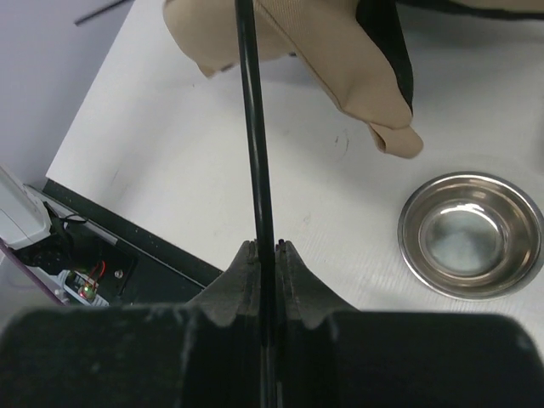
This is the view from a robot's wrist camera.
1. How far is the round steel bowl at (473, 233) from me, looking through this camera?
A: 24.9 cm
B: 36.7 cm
B: 36.7 cm
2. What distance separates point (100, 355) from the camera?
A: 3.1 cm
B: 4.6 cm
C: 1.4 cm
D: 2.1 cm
A: 3.1 cm
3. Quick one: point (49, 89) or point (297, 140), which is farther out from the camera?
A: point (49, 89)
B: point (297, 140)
A: point (49, 89)
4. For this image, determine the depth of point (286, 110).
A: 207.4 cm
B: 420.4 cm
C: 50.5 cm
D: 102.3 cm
C: 50.5 cm
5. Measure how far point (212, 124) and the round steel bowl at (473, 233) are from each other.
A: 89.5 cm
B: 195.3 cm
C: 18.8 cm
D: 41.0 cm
D: 41.0 cm
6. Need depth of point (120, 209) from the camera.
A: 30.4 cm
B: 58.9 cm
B: 58.9 cm
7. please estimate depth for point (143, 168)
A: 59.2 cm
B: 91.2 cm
A: 59.2 cm
